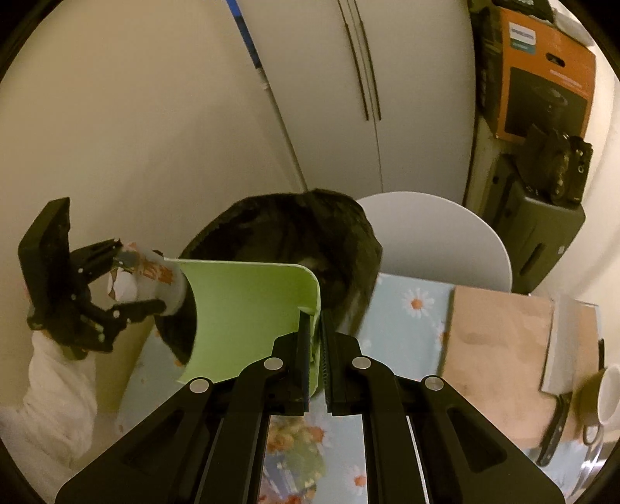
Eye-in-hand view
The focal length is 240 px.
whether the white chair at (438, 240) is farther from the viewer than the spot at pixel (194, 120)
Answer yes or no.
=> No
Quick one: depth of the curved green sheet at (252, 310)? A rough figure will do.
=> About 0.13 meters.
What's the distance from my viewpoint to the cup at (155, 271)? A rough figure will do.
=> 0.18 meters or so.
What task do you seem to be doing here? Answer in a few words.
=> Clearing items into a black bag
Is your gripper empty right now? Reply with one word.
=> No
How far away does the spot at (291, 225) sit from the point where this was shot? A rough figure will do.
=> Close to 0.34 meters.
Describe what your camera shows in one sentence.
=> A black gripper holds a curved green sheet over a floral-covered table beside an open black bag, while another black gripper on the left holds a cup-like container, with a knife on a brown board to the right and a white chair and cabinet behind.
